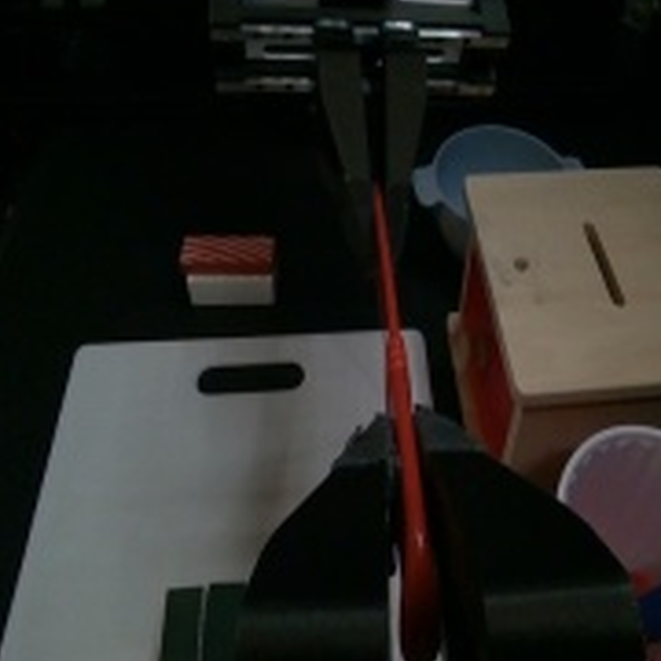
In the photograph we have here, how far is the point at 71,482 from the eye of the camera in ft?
1.279

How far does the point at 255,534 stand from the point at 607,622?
31.8 centimetres

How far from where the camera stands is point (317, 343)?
45.2 cm

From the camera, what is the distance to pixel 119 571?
35.7 centimetres

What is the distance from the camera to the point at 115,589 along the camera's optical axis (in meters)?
0.350

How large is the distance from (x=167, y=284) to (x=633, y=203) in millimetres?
356

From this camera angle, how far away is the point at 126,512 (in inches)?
14.89

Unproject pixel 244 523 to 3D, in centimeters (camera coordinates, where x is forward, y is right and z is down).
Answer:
(37.2, -5.5, 9.3)

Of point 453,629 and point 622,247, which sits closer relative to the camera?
point 453,629

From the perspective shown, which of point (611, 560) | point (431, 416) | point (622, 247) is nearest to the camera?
point (611, 560)

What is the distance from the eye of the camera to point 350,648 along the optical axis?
2.73 inches

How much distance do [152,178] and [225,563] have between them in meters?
0.318

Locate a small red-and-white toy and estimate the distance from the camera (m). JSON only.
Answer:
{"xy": [229, 262], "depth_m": 0.457}

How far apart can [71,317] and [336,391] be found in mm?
217

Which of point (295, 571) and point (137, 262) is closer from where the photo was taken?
point (295, 571)

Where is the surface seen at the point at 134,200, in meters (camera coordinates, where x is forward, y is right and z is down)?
(0.548, -0.179, -0.089)

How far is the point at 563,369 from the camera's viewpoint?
0.283 m

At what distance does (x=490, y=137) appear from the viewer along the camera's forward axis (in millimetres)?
530
